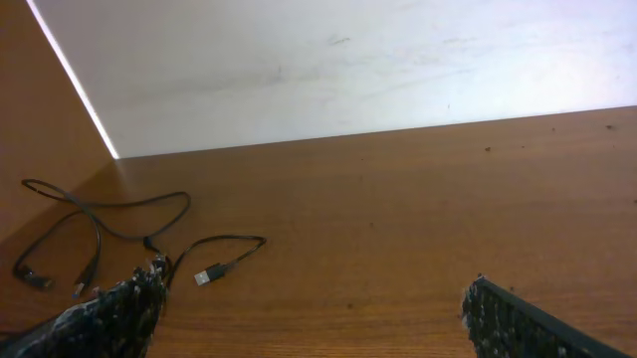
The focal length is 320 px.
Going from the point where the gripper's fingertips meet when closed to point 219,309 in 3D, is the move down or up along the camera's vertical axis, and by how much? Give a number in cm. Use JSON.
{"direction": "down", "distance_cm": 9.0}

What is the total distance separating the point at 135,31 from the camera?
57.1 cm

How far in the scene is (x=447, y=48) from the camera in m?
0.531

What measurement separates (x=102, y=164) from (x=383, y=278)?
0.645m

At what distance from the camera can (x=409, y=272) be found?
1.009 ft

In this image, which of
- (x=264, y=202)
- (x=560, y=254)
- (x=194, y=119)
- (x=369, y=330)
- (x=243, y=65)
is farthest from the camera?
(x=194, y=119)

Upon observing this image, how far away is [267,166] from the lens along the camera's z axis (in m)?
0.551

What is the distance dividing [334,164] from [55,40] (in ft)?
1.870

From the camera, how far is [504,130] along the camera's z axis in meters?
0.525

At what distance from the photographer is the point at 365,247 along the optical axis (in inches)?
13.66

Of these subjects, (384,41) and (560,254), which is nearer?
(560,254)

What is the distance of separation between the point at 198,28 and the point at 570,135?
0.623m

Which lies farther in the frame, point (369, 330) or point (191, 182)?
point (191, 182)

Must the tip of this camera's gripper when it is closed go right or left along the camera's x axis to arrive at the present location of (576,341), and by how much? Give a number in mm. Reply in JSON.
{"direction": "right", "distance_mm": 51}

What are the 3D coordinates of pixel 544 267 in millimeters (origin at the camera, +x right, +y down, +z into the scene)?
(204, 79, 289)

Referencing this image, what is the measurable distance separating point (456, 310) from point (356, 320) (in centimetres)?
8.3

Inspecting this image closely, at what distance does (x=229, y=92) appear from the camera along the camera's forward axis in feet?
2.002

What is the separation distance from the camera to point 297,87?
0.591m

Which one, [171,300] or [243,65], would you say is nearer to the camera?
[171,300]

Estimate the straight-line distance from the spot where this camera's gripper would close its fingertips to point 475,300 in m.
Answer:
0.047

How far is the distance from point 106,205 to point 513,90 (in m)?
0.707

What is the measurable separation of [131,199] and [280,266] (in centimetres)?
32.8

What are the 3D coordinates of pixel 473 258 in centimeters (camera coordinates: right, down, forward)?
(14.9, 7.6, 31.1)

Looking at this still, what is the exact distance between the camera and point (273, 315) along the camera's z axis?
291 millimetres

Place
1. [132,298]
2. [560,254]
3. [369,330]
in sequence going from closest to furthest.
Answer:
[132,298] → [369,330] → [560,254]

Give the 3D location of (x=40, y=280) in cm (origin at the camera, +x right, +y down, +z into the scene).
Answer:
(-33.3, 12.1, 38.2)

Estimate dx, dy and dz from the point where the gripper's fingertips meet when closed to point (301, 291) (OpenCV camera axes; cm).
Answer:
(-1.6, 7.4, 21.4)
